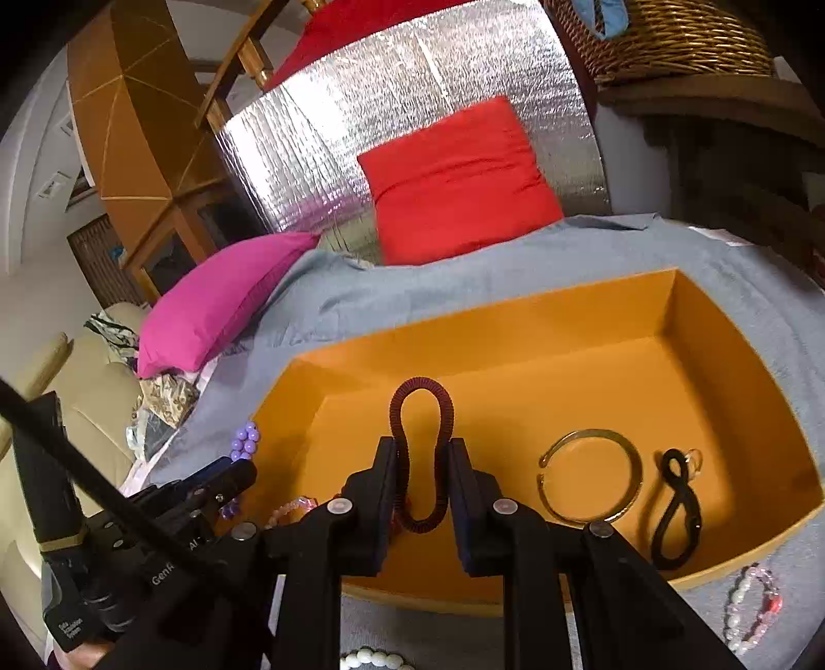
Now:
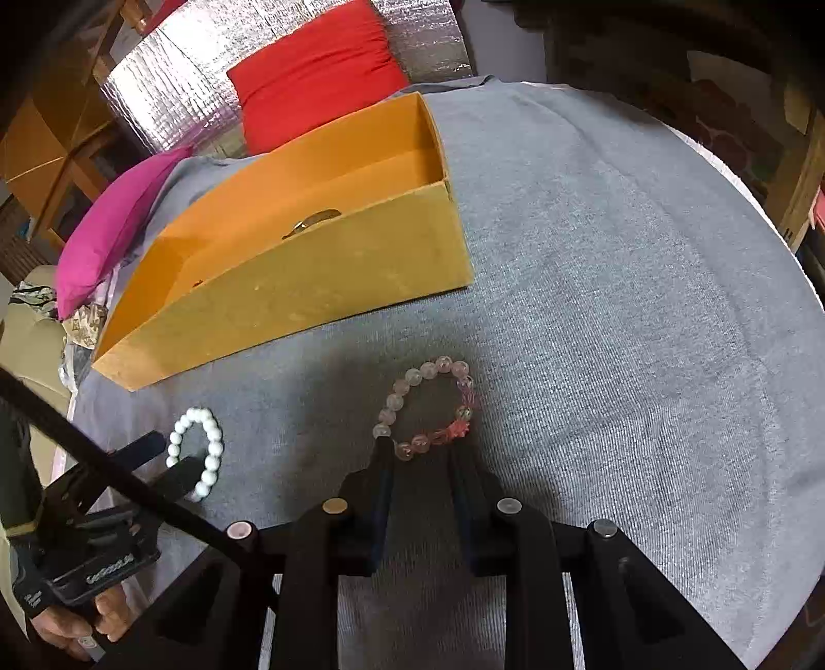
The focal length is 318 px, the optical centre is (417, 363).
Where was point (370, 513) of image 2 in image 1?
on the gripper
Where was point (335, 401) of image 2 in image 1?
out of view
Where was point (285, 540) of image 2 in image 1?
on the gripper
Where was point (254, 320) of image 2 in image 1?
hidden
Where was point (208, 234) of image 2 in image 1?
[368, 378]
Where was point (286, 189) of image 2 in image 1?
[500, 356]
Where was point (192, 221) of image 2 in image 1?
[348, 357]
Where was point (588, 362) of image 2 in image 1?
out of view
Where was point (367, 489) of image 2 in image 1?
on the gripper
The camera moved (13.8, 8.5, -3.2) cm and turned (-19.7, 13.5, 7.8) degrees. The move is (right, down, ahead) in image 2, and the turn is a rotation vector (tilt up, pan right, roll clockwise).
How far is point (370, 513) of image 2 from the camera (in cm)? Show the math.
Match in image 1: it moves with the camera, so can't triangulate
Estimated depth ≈ 7.6 cm
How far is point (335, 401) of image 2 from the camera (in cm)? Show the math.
Match in image 1: out of view, so can't triangulate
Estimated depth ≈ 15.6 cm
